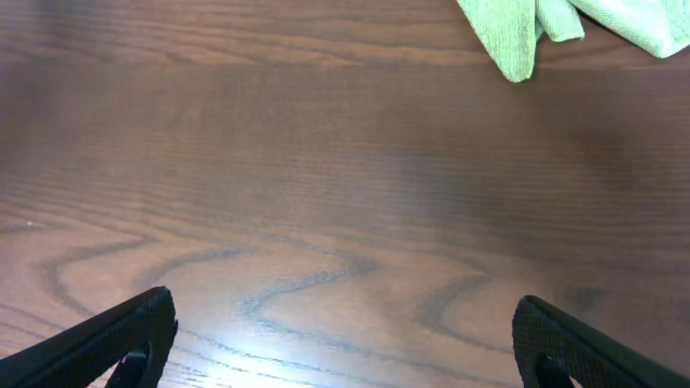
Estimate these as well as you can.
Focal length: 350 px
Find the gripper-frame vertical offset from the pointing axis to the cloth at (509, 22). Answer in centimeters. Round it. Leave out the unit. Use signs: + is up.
8

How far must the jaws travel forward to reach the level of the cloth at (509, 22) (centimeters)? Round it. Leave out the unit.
24

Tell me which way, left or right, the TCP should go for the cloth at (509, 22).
right

